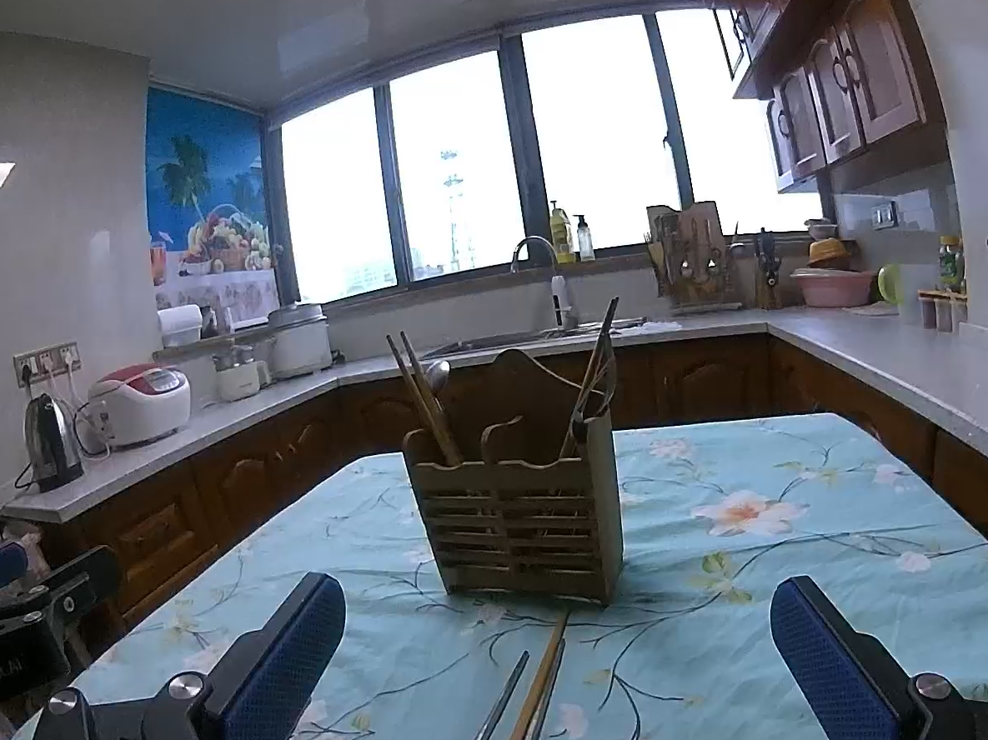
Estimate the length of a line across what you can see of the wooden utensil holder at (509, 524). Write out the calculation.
Physical size ≈ 15.7 cm
Edges: (414, 490), (615, 471)
Apparent size = √((615 − 414)² + (490 − 471)²) = 202 px
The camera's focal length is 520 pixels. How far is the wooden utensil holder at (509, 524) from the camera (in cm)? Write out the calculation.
Depth = focal length × physical size ÷ apparent size = 520 × 15.7 ÷ 202 = 40.4 cm
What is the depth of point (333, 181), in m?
2.213
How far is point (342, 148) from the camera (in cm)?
216.0
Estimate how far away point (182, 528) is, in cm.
97.6
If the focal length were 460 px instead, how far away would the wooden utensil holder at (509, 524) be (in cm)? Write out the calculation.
Depth = focal length × physical size ÷ apparent size = 460 × 15.7 ÷ 202 = 35.8 cm
